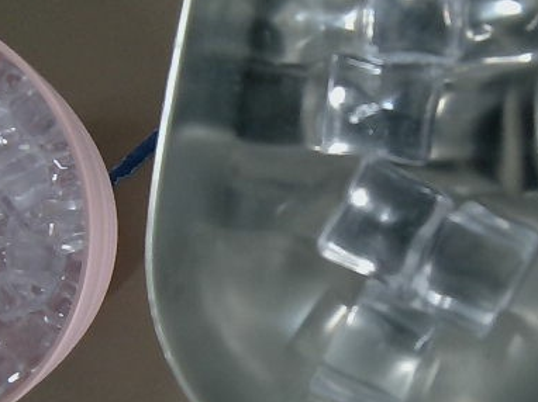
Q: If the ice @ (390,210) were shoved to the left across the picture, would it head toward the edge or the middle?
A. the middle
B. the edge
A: A
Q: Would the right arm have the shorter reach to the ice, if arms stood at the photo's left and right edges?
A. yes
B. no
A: A
